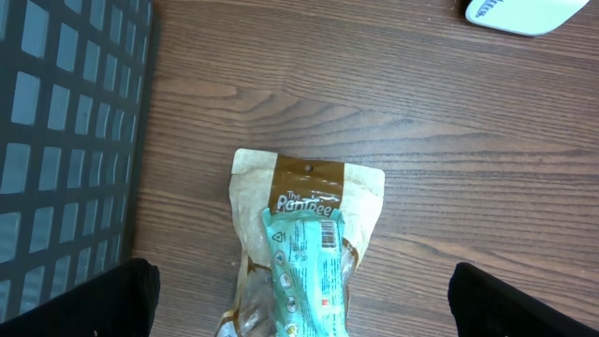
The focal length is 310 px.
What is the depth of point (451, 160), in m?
0.313
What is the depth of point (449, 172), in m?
0.313
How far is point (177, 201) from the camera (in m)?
0.318
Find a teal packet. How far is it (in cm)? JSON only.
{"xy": [304, 234], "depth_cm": 26.6}
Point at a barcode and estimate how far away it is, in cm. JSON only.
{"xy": [328, 224], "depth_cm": 27.5}
